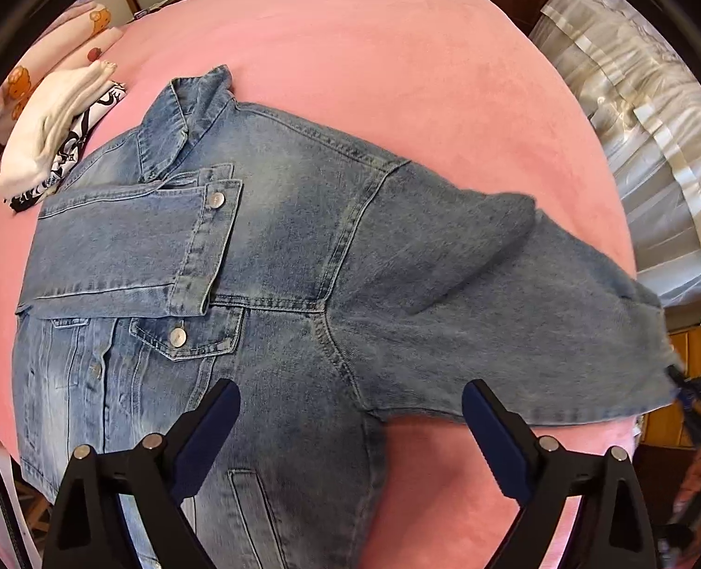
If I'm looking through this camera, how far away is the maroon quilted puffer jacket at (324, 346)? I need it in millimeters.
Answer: No maroon quilted puffer jacket in this image.
How far apart, point to point, are the spot at (442, 536) and the spot at (407, 158)? I need it in millimeters.
Answer: About 351 millimeters.
From where this photo was taken, how far away is the spot at (330, 320)? I need it in millimeters.
Answer: About 209 millimeters.
If I drew a straight line from the spot at (166, 98) to the denim jacket at (275, 248), how long would it be? I need it in millimeters.
Answer: About 305 millimeters.
Locate a pink bedspread and estimate the distance from the camera (millimeters).
Answer: (396, 81), 302 millimeters
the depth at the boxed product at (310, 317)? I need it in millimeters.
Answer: No boxed product in view.
